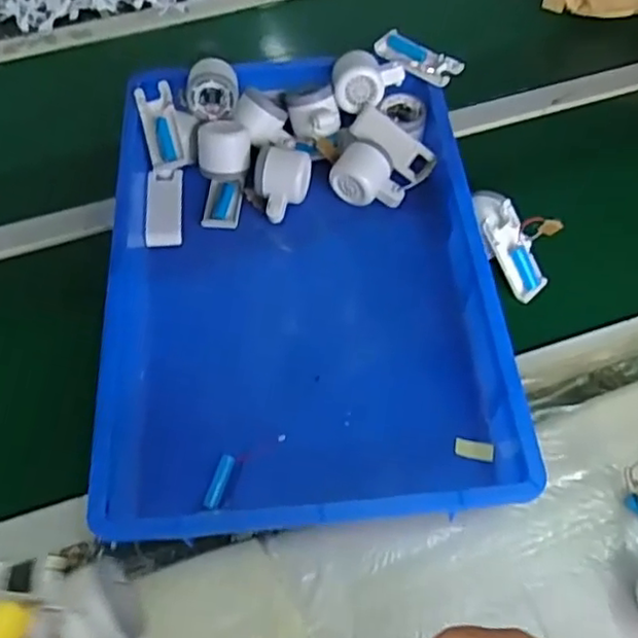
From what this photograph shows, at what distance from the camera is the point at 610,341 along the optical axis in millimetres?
662

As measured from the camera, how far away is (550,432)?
62.5 centimetres

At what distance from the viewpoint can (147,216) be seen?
73.0 cm

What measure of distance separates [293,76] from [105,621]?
0.623 meters

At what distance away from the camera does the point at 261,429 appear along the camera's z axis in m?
0.613

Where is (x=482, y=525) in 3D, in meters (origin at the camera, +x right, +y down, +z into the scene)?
(0.143, 0.180, 0.573)

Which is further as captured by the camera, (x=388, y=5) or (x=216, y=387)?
(x=388, y=5)

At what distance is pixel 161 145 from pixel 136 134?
0.030 m

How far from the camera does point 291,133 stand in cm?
78.8

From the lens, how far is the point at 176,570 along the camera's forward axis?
0.550 metres

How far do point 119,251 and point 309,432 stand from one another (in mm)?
258

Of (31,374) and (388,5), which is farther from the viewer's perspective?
(388,5)

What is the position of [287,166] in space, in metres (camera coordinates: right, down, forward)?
(-0.034, -0.168, 0.719)

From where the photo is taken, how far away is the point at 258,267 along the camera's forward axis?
2.339ft

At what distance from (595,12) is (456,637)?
0.844m

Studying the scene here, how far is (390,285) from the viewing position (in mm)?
700

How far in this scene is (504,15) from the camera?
1007mm

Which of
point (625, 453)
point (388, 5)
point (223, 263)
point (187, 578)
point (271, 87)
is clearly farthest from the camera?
point (388, 5)

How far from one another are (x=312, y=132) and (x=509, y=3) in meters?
0.475

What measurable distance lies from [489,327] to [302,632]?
12.06 inches

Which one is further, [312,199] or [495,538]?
[312,199]

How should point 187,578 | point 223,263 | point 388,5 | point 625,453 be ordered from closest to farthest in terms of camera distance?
point 187,578 < point 625,453 < point 223,263 < point 388,5

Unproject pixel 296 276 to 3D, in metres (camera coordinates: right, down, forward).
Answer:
(-0.024, -0.046, 0.709)
